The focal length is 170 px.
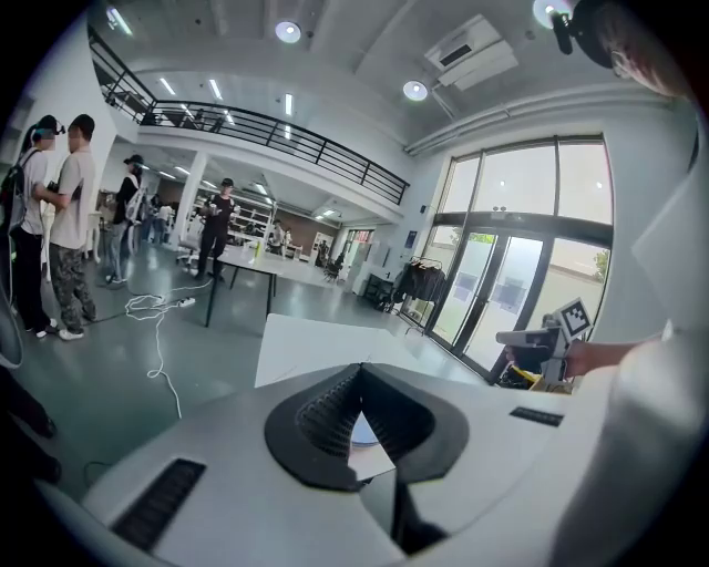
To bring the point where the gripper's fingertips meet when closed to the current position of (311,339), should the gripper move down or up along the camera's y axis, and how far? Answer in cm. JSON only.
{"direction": "down", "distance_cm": 18.8}

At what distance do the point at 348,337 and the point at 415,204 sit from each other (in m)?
4.419

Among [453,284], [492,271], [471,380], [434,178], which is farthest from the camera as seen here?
[434,178]

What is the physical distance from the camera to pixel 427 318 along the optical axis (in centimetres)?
350.7

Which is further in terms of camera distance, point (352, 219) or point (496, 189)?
point (352, 219)

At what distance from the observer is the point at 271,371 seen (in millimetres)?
435

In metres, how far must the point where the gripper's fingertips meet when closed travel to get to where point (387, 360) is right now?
0.680

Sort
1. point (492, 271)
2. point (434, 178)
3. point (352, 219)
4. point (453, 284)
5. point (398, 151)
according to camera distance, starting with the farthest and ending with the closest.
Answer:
point (352, 219), point (398, 151), point (434, 178), point (453, 284), point (492, 271)

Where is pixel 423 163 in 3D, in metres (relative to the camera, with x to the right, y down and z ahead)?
(1.955, -3.511, 4.131)

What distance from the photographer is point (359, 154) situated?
3.669 metres

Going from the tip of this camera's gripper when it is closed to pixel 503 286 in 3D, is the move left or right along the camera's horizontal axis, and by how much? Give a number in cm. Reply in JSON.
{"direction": "right", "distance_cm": 239.0}

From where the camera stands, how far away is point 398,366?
690mm

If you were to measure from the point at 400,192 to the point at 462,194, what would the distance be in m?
1.882

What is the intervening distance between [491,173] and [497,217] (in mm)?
1202

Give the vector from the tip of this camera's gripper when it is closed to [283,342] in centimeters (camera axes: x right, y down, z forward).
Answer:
(-28.8, 17.4, 47.7)

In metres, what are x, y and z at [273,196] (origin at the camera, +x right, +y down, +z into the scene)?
(-2.946, -3.037, 5.173)

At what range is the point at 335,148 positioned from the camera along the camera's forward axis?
3.550 meters

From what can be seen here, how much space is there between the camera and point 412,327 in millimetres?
3435

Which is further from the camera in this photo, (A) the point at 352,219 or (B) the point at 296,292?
(A) the point at 352,219

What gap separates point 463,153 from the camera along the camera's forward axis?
10.371 feet

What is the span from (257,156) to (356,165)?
2.420m

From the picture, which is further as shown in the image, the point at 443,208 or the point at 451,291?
the point at 443,208

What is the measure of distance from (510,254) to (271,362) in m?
3.398

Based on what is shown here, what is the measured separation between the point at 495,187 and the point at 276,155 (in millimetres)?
4618

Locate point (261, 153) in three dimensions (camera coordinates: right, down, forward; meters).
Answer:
(-2.054, -2.808, 2.814)

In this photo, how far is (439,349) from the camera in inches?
110.55

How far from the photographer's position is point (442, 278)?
3069mm
